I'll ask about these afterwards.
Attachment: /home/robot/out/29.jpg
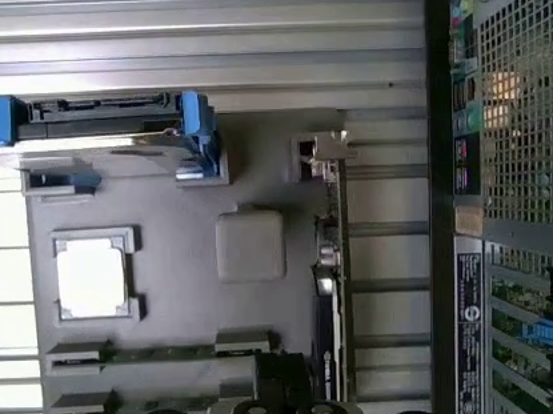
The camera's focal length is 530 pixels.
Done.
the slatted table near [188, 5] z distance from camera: 35.7 centimeters.
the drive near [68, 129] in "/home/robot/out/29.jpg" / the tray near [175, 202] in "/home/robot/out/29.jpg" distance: 15.2 centimeters.
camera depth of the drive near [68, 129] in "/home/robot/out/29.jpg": 19.9 centimeters.
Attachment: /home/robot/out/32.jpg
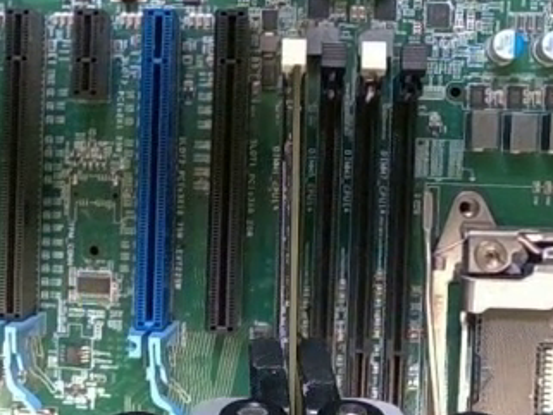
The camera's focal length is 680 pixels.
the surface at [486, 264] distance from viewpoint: 18.9 centimeters.
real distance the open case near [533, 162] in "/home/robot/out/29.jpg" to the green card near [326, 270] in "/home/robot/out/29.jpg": 11.6 centimeters.
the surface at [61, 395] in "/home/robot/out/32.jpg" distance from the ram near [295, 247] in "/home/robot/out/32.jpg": 8.3 centimeters.
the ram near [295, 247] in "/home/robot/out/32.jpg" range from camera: 19.2 centimeters.
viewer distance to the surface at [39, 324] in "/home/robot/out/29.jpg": 34.5 centimeters.
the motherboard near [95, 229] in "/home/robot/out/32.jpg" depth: 19.8 centimeters.
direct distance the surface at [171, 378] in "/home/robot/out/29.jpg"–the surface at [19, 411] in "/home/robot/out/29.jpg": 11.4 centimeters.
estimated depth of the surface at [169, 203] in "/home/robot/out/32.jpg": 19.2 centimeters.
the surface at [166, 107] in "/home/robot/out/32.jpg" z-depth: 18.6 centimeters.
